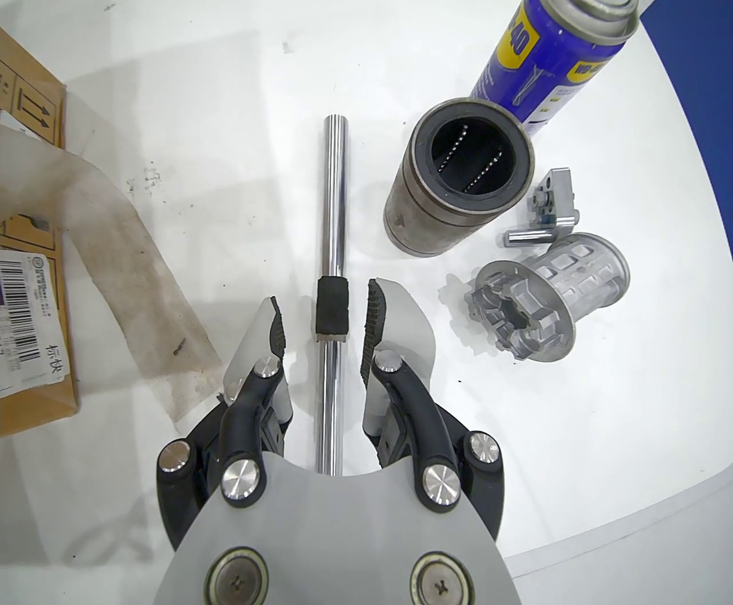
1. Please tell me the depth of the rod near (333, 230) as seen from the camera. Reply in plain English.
The rod near (333, 230) is at a depth of 16.3 cm.
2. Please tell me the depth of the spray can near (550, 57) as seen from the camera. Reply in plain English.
The spray can near (550, 57) is at a depth of 10.0 cm.
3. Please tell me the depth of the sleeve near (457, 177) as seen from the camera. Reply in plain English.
The sleeve near (457, 177) is at a depth of 14.3 cm.
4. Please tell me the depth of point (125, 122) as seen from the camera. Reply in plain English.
Point (125, 122) is at a depth of 17.9 cm.
